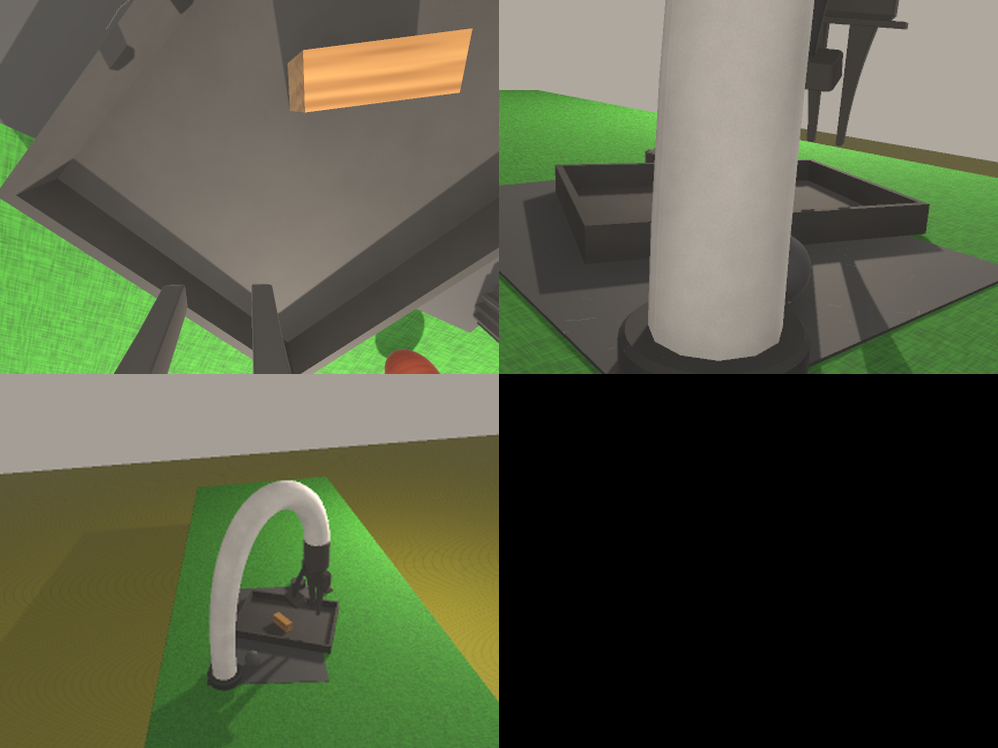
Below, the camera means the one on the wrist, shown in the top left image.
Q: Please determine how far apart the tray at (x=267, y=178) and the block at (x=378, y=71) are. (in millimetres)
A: Roughly 70 mm in a straight line.
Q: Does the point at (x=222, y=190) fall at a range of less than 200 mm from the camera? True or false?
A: true
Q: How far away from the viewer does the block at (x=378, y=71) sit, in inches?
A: It's roughly 3.4 in from the lens.
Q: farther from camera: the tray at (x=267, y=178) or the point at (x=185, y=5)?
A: The tray at (x=267, y=178) lies farther out.
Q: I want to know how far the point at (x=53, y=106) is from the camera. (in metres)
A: Roughly 0.112 m.
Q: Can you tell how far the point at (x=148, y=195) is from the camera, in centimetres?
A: Looks like 12.8 cm.
